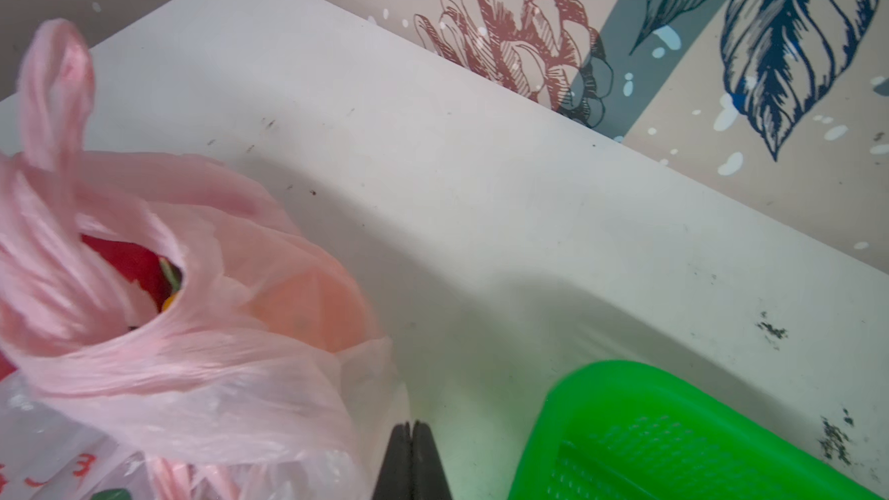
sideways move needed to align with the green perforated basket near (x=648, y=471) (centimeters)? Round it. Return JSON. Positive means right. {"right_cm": 17}
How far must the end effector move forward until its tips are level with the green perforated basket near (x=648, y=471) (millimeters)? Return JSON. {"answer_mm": 82}
